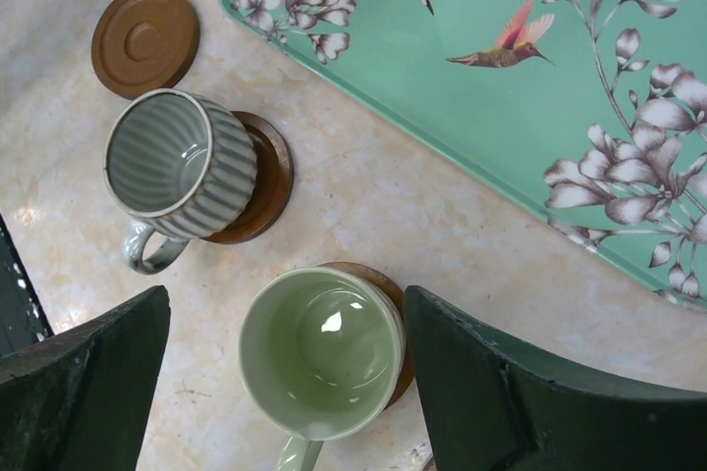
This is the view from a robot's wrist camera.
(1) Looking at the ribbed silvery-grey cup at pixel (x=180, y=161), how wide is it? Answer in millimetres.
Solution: The estimated width of the ribbed silvery-grey cup at pixel (x=180, y=161) is 100 mm.
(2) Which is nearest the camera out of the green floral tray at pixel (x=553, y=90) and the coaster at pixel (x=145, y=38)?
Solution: When the green floral tray at pixel (x=553, y=90) and the coaster at pixel (x=145, y=38) are compared by distance to the camera, the closer is the green floral tray.
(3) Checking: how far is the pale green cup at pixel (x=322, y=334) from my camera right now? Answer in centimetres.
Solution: The distance from the camera to the pale green cup at pixel (x=322, y=334) is 30.4 cm.
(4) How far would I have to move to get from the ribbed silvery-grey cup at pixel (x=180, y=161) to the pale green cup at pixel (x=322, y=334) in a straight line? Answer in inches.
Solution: As the crow flies, the ribbed silvery-grey cup at pixel (x=180, y=161) to the pale green cup at pixel (x=322, y=334) is 6.9 in.
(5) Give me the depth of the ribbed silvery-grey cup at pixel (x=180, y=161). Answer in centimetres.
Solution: Measured from the camera, the ribbed silvery-grey cup at pixel (x=180, y=161) is 34.1 cm away.
